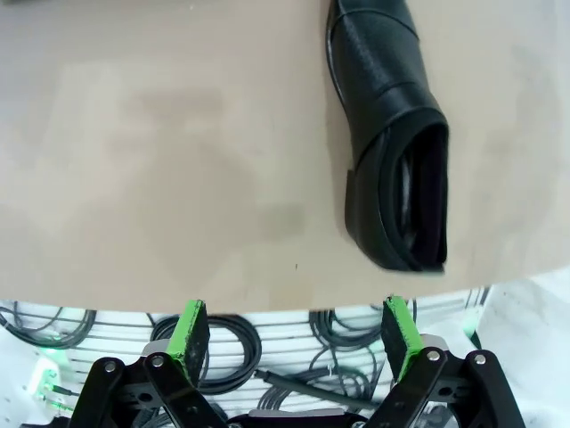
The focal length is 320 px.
What's the z-distance of point column 234, row 143 from the camera in millimetres? Answer in a sentence.
=> From the lens, point column 234, row 143 is about 259 mm away.
Is the shoe @ column 393, row 152 less than 150 mm from the camera? Reply YES or NO.
=> NO
What's the distance from my viewpoint to point column 34, row 349 in millimetres? Answer in a sentence.
=> Along the camera's viewing axis, point column 34, row 349 is 395 mm out.
Could you check which is nearer to the camera, point column 344, row 256 or point column 213, row 84? Answer in a sentence.
=> Of the two, point column 344, row 256 and point column 213, row 84, the one nearest the camera is point column 213, row 84.
Estimate how far from the lens point column 334, row 72 is. Report lengths in millimetres. Answer in a sentence.
=> Relative to the camera, point column 334, row 72 sits at a depth of 247 mm.
